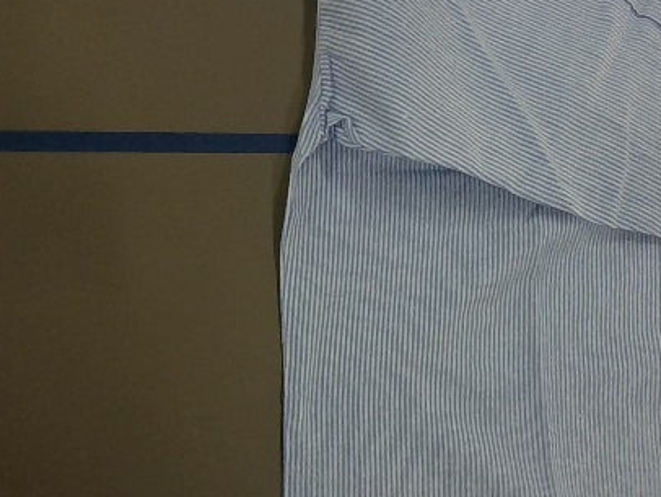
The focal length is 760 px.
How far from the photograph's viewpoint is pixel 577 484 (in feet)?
1.216

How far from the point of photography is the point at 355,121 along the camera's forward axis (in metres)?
0.364

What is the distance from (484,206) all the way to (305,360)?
0.388 ft

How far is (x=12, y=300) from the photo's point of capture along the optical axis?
1.133 ft

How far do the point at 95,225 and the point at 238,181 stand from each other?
69 millimetres

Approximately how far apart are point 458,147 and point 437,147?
1.2 cm

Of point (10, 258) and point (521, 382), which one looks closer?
point (10, 258)

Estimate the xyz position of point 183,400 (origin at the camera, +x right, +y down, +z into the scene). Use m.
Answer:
(-0.067, 0.069, 0.351)

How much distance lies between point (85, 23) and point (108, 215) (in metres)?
0.094

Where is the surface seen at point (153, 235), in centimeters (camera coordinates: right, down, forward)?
(-8.2, -0.6, 35.8)

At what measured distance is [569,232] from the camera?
15.13 inches

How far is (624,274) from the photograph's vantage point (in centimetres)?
38.8

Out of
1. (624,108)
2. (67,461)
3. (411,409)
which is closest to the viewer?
(67,461)

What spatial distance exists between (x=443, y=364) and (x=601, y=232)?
11.0 centimetres

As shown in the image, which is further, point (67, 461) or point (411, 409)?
point (411, 409)

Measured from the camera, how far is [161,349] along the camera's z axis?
35.2cm

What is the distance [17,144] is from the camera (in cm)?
35.3

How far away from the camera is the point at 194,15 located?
37.4cm

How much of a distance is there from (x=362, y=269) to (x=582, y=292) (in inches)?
4.52

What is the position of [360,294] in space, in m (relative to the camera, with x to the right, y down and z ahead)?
(0.015, 0.022, 0.368)

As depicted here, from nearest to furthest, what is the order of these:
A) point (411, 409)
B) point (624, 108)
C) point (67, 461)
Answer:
point (67, 461)
point (411, 409)
point (624, 108)

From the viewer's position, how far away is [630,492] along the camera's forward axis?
374mm
